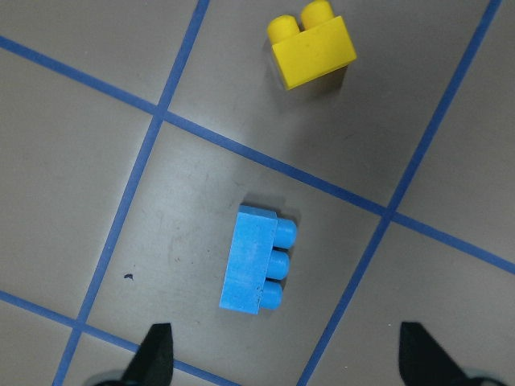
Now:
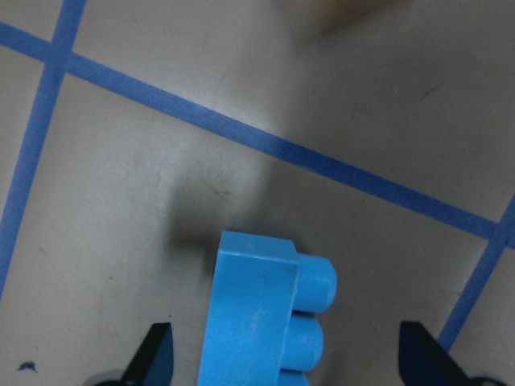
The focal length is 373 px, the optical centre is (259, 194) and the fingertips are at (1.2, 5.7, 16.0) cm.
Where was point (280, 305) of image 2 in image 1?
[267, 241]
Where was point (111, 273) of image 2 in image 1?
[178, 225]
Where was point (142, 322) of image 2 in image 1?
[193, 253]
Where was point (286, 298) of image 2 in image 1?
[270, 237]
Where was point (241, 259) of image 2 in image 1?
[248, 217]
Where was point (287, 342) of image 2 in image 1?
[270, 262]
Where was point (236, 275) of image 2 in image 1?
[245, 225]
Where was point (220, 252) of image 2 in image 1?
[238, 214]
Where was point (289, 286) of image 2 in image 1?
[271, 231]
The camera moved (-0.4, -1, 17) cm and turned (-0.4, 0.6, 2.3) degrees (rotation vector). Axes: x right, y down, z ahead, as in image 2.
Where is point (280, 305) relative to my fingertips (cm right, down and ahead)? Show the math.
In image 1: (267, 241)
Lens distortion: small
Without the rotation = (267, 241) rotated by (0.4, -0.6, -2.3) degrees = (265, 238)
Shift in y = 238 − 305 = -67 px
Pixels from centre = 238 − 194 = 44 px
Depth = (focal length × move down − pixels from centre × move ahead) / shift = (373 × (-1) − 44 × 17) / (-67) = (-373 − 748) / (-67) = -1121 / (-67) = 16.7 cm
Right of the camera = (x − centre x) × depth / focal length = (280 − 259) × 16.7 / 373 = 0.9 cm
Down from the camera = (y − centre y) × depth / focal length = (305 − 194) × 16.7 / 373 = 5.0 cm
Offset = (right, down, depth) − fingertips = (0.9, 5.0, 16.7) − (1.2, 5.7, 16.0) = (-0.3, -0.7, 0.7) cm
Between the fingers? maybe
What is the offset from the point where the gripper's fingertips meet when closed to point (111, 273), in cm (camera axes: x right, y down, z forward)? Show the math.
In image 1: (178, 225)
Lens distortion: small
Without the rotation = (178, 225) rotated by (0.4, -0.6, -2.3) degrees = (175, 226)
Shift in x = 175 − 111 = 64 px
Pixels from centre = 175 − 259 = -84 px
Depth = (focal length × move right − pixels from centre × move ahead) / shift = (373 × (-0.4) − (-84) × 17) / 64 = (-149.2 − (-1428)) / 64 = 1278.8 / 64 = 20.0 cm
Right of the camera = (x − centre x) × depth / focal length = (111 − 259) × 20.0 / 373 = -7.9 cm
Down from the camera = (y − centre y) × depth / focal length = (273 − 194) × 20.0 / 373 = 4.2 cm
Offset = (right, down, depth) − fingertips = (-7.9, 4.2, 20.0) − (1.2, 5.7, 16.0) = (-9.1, -1.5, 4.0) cm
Between the fingers? no
